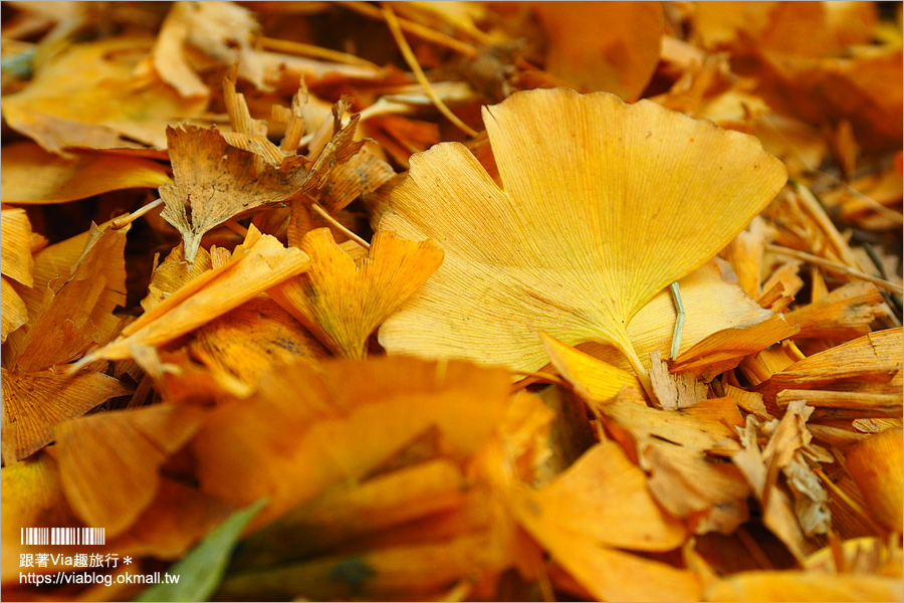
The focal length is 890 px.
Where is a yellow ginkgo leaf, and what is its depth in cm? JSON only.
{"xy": [567, 224], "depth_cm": 13.4}
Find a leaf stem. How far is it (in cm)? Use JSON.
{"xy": [677, 321], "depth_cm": 13.4}
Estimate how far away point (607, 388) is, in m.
0.12
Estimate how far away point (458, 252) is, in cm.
13.2
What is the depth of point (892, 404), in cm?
12.4
